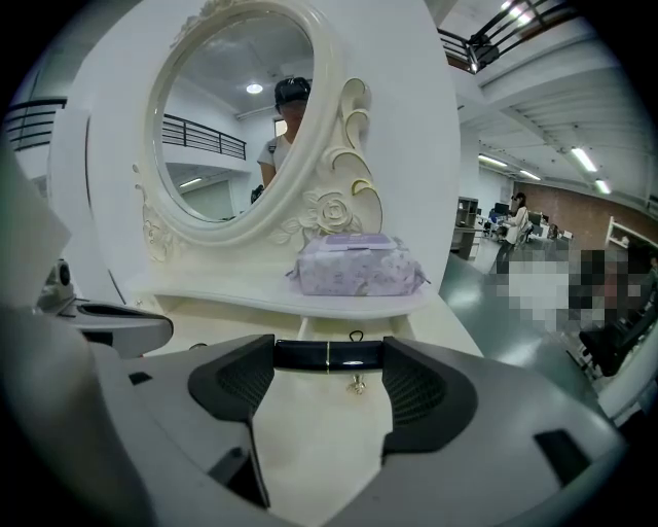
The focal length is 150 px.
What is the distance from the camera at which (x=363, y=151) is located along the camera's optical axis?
9.60 inches

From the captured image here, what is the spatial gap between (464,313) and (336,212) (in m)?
1.804

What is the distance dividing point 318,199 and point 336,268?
13.5cm

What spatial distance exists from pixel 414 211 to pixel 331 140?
0.680ft

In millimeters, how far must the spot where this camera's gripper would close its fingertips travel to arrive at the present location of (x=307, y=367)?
26

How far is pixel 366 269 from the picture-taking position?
18.1cm

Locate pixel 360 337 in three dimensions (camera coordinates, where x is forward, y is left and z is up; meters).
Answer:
(0.224, -0.050, -0.117)

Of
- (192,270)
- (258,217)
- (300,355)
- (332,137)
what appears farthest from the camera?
(192,270)

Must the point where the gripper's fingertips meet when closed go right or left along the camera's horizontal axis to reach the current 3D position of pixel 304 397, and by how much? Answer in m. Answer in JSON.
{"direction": "left", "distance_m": 0.022}

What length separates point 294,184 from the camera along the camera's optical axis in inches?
9.32

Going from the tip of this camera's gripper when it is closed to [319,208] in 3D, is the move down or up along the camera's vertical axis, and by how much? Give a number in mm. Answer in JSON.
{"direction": "up", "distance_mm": 143}

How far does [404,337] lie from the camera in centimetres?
18.2

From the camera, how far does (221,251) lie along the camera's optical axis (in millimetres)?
310

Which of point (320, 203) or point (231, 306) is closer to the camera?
point (320, 203)

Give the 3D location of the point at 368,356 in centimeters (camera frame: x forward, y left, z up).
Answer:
(8.5, -2.5, -5.8)

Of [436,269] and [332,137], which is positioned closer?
[332,137]

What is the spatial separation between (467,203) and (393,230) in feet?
12.704

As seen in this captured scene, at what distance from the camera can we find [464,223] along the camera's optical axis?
106.89 inches

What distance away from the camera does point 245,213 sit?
0.262 m

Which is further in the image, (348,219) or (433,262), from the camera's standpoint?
(433,262)

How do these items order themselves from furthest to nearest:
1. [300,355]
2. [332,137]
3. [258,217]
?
[258,217], [332,137], [300,355]

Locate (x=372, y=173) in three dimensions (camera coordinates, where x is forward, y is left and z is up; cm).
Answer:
(26.0, -8.3, 16.4)

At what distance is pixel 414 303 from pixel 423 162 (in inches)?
10.44

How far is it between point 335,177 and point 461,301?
78.19 inches

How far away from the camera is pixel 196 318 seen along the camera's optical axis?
28.4cm

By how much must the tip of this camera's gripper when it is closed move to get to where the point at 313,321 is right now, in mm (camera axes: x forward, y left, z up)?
(100, 14, -30)

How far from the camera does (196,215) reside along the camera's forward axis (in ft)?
1.020
